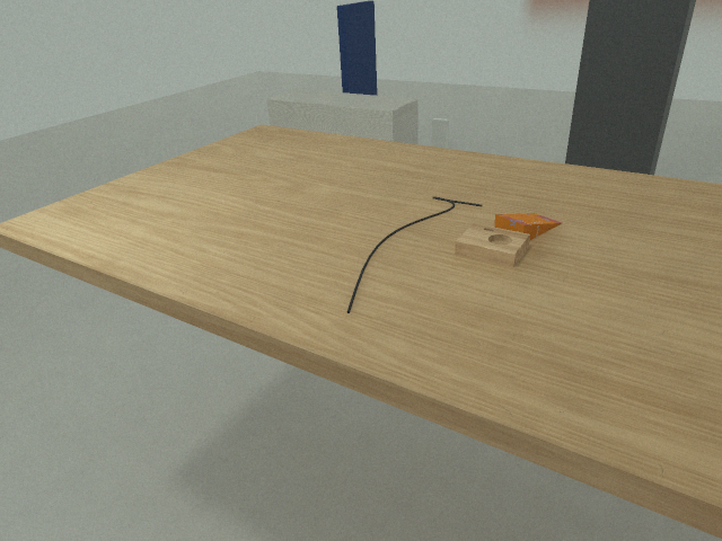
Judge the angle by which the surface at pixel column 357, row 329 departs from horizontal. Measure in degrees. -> ~0 deg
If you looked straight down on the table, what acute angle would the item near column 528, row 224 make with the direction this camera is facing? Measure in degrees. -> ~53 deg
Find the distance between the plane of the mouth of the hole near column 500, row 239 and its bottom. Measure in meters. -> ~0.008 metres
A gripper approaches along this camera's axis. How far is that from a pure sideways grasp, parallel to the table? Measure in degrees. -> ~30 deg
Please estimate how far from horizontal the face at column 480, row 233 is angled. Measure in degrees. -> ~0 deg
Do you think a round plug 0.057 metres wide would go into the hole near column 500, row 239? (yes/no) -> No
